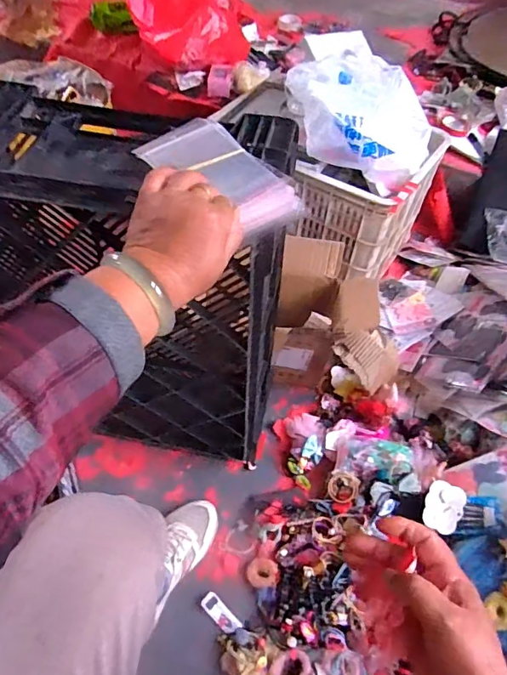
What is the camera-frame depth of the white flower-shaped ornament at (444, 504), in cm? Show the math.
Opposite edges: (453, 485), (433, 530)
Real span parallel to the image plane ~ 8.7 cm
Span in the image = sqrt((453 - 433)**2 + (530 - 485)**2) = 49 px
Focal length ~ 470 px
Depth = focal length * real span / span in the image = 470 * 8.7 / 49 = 83.4 cm
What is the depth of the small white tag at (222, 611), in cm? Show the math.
Opposite edges: (204, 596), (235, 631)
Real span parallel to the image plane ~ 7.5 cm
Span in the image = sqrt((235 - 204)**2 + (631 - 596)**2) = 47 px
Depth = focal length * real span / span in the image = 470 * 7.5 / 47 = 75.0 cm
